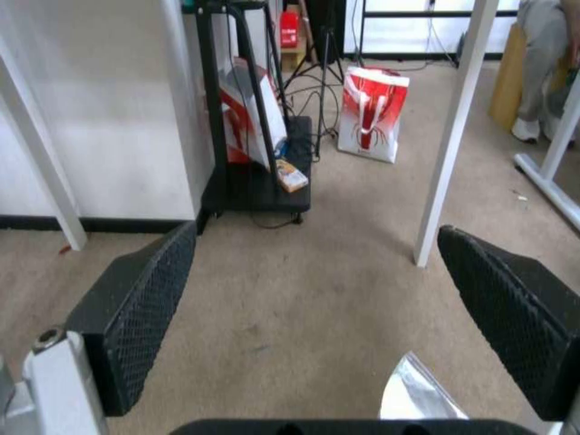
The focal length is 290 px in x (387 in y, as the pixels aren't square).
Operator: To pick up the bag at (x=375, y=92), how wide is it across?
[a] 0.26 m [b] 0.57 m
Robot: a
